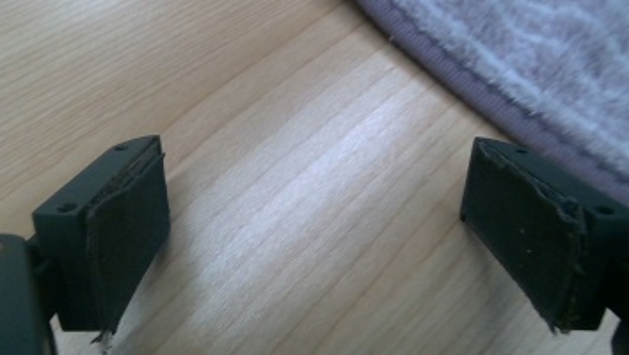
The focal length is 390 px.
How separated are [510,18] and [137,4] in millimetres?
134

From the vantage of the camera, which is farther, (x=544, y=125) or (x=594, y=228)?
(x=544, y=125)

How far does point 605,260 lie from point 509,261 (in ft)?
0.066

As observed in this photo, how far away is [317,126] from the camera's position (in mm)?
119

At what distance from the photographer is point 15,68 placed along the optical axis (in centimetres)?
11.7

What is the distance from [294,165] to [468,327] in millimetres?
63

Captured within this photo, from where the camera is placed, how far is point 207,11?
135 millimetres

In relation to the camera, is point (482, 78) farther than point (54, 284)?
Yes

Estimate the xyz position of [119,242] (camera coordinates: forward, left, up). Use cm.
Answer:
(7.1, 3.7, -1.2)

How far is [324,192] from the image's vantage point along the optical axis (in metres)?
0.115

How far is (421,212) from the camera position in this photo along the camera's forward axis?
0.112 m

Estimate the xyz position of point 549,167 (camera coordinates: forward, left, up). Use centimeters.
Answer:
(8.2, -4.8, 0.2)

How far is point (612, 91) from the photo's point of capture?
0.132 meters

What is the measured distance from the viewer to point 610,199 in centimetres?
7.1

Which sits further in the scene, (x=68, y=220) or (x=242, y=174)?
(x=242, y=174)

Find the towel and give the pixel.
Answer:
(537, 31)

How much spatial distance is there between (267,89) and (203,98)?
21mm

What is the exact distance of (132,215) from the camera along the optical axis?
75 millimetres
